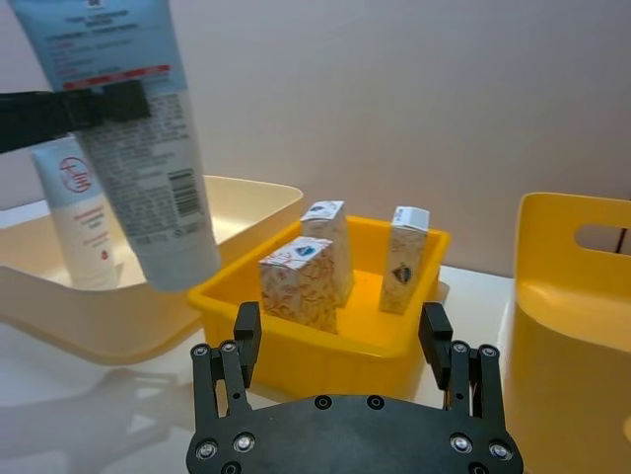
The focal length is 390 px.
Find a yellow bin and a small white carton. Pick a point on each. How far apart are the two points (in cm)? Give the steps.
Yellow bin: pixel (568, 374), depth ≈ 19.8 cm
Small white carton: pixel (410, 222), depth ≈ 37.6 cm
Difference in the image plane ≈ 9.4 cm
Depth difference = 37.6 - 19.8 = 17.8 cm
Straight-line distance = sqrt(difference in the image plane^2 + depth difference^2) = sqrt(9.4^2 + 17.8^2) = 20.1 cm
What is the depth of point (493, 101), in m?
0.433
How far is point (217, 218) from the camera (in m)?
0.662
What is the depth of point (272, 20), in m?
0.514
